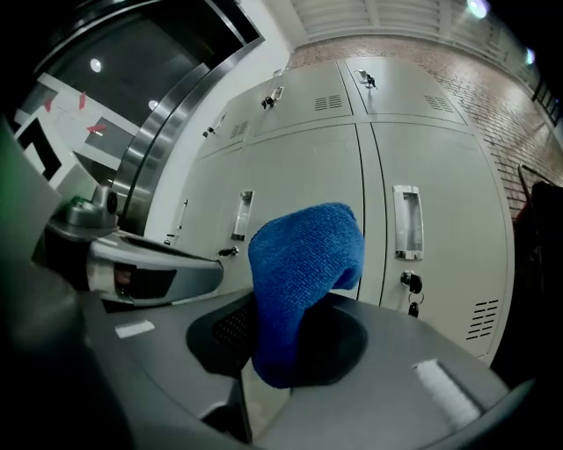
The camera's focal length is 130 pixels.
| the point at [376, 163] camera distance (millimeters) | 177 |
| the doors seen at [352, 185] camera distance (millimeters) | 188 |
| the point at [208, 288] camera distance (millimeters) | 98 |
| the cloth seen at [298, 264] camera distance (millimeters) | 69 |
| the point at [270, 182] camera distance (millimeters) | 261 |
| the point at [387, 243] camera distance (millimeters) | 149 |
